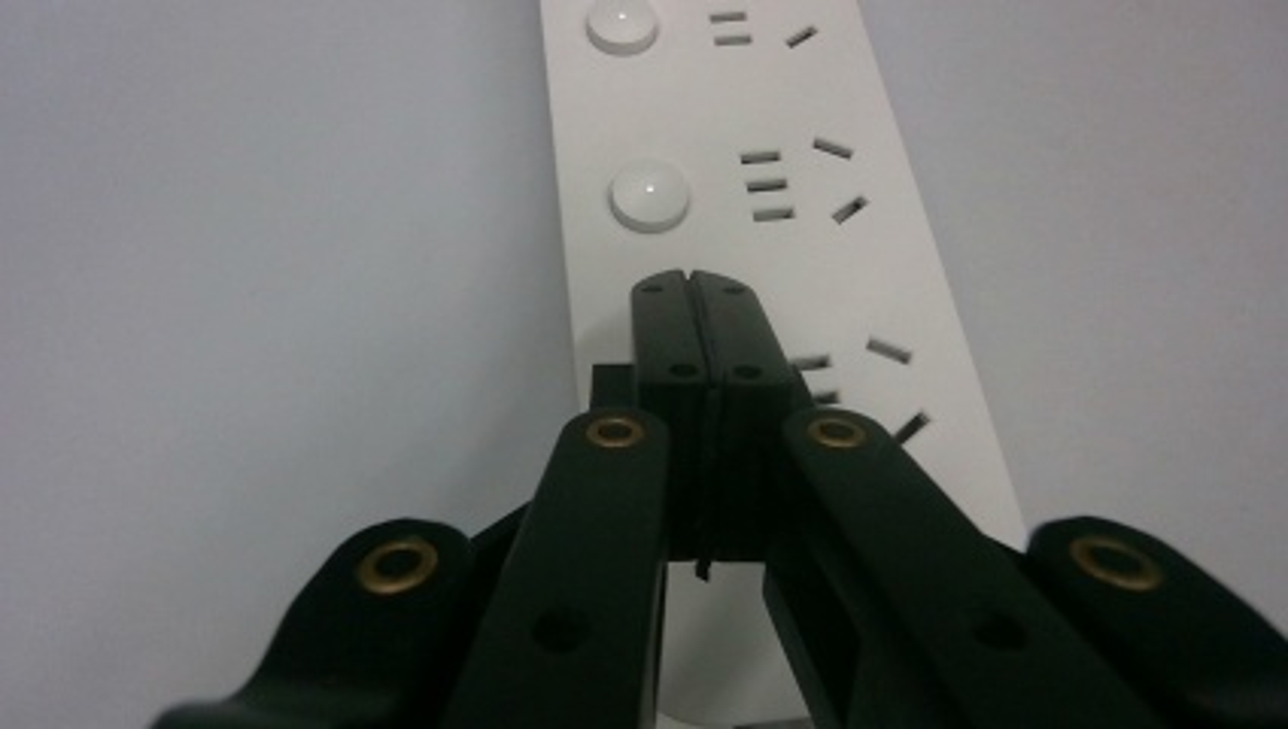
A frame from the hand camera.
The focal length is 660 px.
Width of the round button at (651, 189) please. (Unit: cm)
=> 1.4 cm
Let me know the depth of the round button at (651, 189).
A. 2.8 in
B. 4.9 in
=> B. 4.9 in
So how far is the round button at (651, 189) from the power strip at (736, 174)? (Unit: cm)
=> 1.7 cm
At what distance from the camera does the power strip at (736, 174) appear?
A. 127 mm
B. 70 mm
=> A. 127 mm
